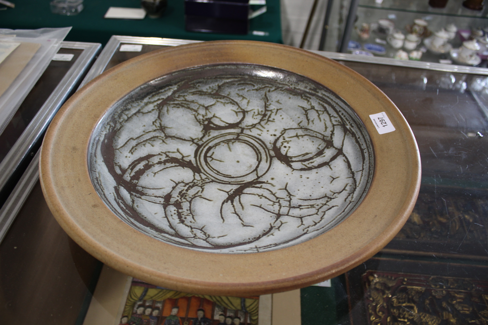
In this picture, how far from the camera is pixel [422, 244]?
=> 530 mm
Let me check the distance from the white paper sheet at [125, 13] to the large stoneware dish at [230, 166].
=> 619 mm
Compare the depth of pixel [249, 233] and the large stoneware dish. Which is farther?
=> the large stoneware dish
Report the depth value at the white paper sheet at [125, 13].
=> 1033 mm
Looking at this photo, what's the depth of pixel [122, 1]?
=> 1092 mm
Is the separation between pixel [274, 25] and the camera under 2400 mm? Reply YES or NO.
=> YES
